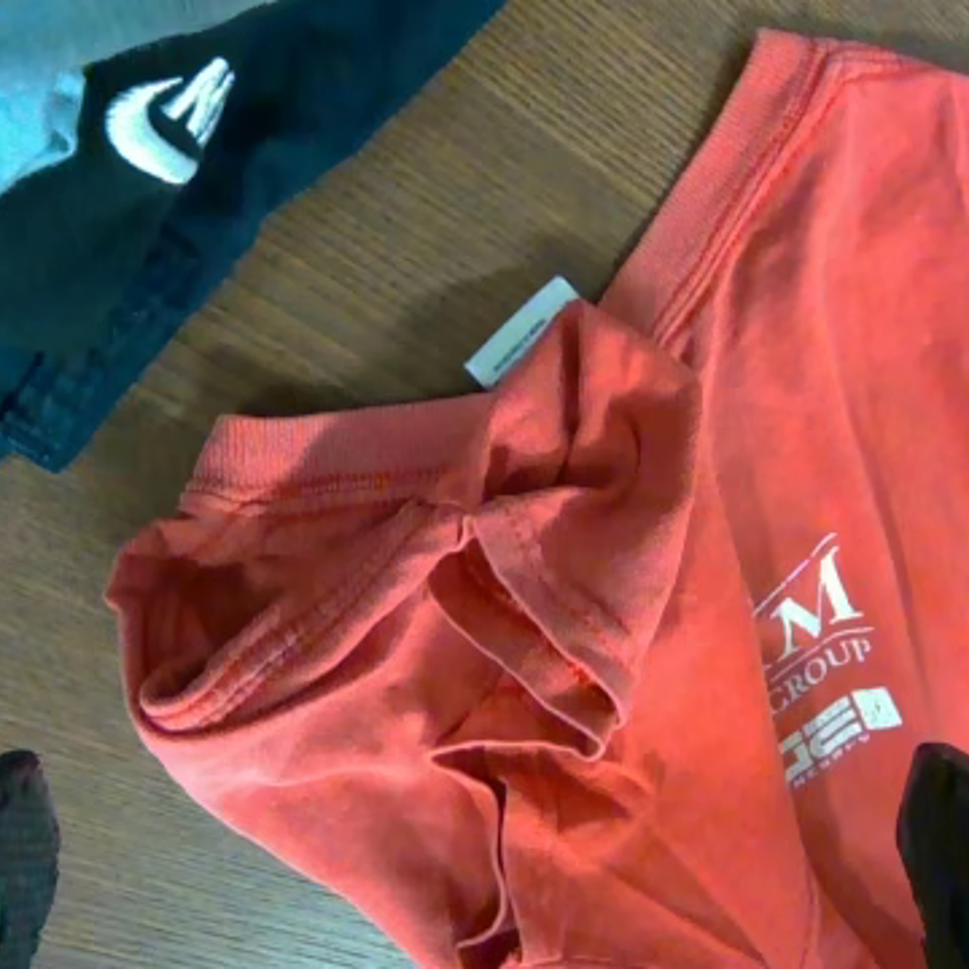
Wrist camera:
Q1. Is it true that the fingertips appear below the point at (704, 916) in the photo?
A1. No.

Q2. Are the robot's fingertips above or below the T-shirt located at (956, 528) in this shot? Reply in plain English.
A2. The robot's fingertips appear below the T-shirt located at (956, 528) in the shot.

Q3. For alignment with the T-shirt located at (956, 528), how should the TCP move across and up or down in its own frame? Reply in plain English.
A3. The sideways and vertical offset from the gripper's axis to the T-shirt located at (956, 528) is 0.144 m right and 0.055 m down.

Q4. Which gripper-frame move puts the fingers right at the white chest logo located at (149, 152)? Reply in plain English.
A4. The white chest logo located at (149, 152) is 0.056 m left, 0.058 m up and 0.086 m forward.

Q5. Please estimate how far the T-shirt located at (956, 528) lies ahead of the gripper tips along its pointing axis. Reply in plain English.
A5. Roughly 0.160 m.

